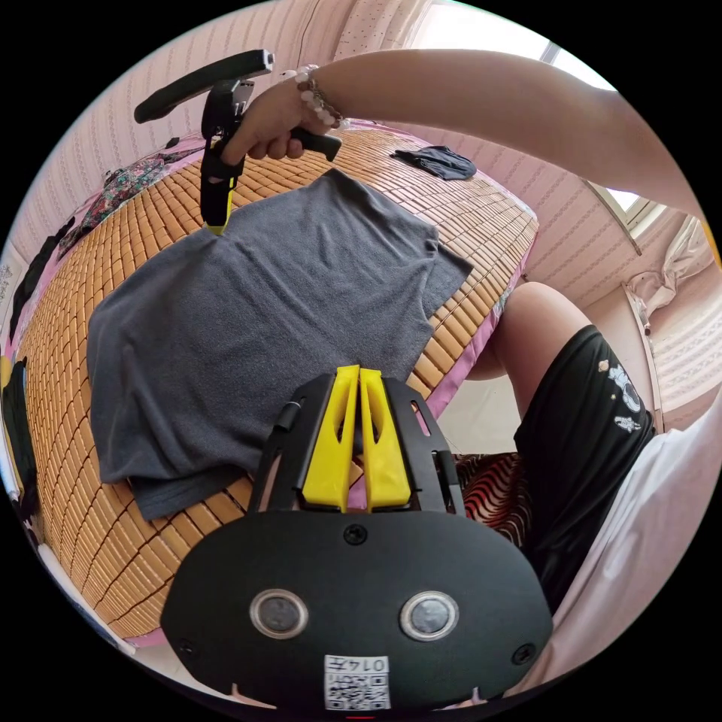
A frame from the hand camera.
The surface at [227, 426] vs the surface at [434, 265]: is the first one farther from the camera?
no
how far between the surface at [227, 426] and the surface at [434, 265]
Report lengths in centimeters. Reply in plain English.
Going straight from the surface at [227, 426] to the surface at [434, 265] covers 32.6 cm.
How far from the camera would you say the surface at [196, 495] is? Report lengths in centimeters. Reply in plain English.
The camera is separated from the surface at [196, 495] by 13.0 cm.
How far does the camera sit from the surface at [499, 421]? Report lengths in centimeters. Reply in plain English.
Judging by eye, the surface at [499, 421] is 99.6 cm from the camera.
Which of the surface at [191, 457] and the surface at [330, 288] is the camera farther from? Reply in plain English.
Seen from the camera, of the surface at [191, 457] and the surface at [330, 288] the further one is the surface at [330, 288].
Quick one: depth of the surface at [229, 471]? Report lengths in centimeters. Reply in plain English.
The surface at [229, 471] is at a depth of 14.8 cm.
